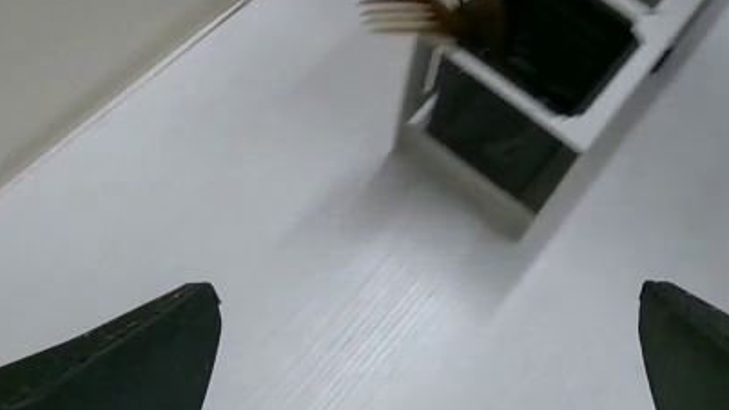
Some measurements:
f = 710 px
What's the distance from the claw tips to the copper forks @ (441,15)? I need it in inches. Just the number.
9.2
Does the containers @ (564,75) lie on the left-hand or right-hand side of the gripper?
right
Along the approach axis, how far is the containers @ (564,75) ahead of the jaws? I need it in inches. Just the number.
10.8
